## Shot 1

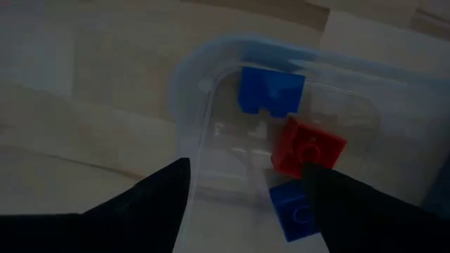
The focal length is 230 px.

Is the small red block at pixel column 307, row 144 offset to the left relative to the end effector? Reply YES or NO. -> NO.
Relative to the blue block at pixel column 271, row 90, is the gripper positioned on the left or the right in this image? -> Left.
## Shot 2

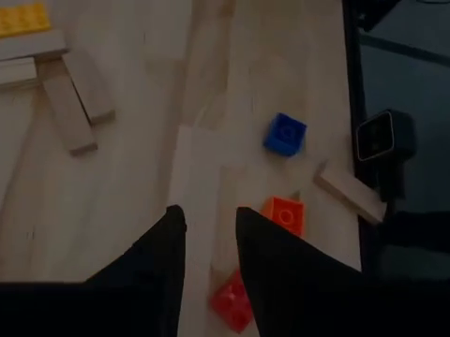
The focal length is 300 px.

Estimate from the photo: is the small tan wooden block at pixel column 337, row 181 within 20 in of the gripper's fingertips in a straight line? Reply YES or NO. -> YES.
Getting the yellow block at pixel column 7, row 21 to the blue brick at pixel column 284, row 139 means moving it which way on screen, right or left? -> Right.
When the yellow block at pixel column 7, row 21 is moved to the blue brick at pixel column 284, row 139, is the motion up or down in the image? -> Down.
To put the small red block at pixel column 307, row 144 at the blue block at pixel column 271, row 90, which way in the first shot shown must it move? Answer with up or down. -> Up.
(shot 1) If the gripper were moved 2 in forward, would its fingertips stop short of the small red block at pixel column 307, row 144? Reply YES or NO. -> NO.
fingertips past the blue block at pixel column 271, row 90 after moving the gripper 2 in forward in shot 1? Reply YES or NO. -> YES.
